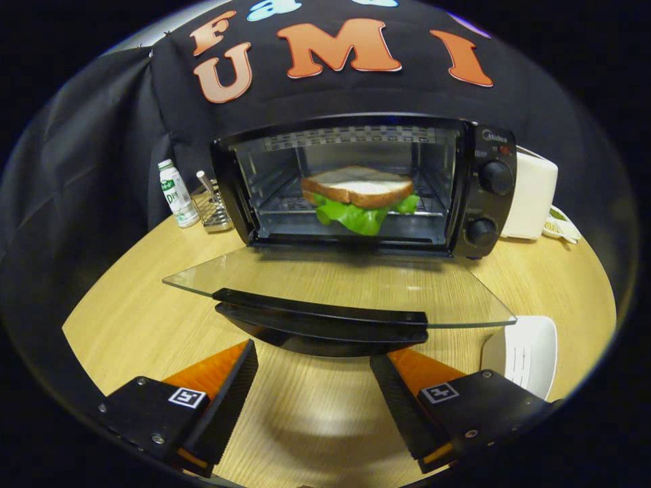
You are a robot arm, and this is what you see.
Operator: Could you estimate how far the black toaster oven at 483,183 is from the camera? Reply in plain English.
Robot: Approximately 6.3 inches.
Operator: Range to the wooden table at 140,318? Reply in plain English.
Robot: It's roughly 8.9 inches from the lens.
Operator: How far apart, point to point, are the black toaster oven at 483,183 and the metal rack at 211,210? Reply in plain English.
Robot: ~17.2 inches
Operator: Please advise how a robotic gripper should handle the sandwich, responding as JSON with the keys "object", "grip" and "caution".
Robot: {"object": "sandwich", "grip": "Hold it gently by opposite sides, keeping it level", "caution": "Avoid squeezing hard, as the bread may be crushed and the lettuce may slip out"}
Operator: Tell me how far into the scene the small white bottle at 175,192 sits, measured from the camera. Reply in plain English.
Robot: Roughly 14.6 inches.
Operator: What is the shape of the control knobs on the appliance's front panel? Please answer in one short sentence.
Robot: The control knobs are round.
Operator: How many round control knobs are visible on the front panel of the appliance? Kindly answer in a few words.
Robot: Two knobs.
